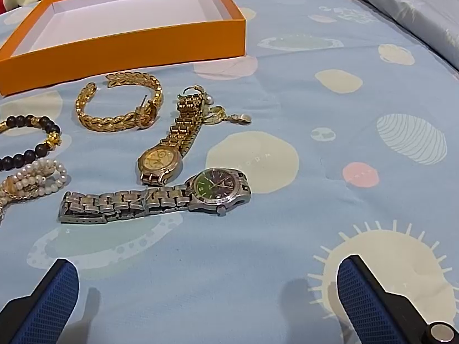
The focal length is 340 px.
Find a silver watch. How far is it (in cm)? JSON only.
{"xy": [217, 189], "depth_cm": 15.9}
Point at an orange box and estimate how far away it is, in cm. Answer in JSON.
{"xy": [174, 16], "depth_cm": 33.2}
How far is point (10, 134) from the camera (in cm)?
21.2
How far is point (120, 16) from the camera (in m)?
0.346
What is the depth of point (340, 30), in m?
0.296
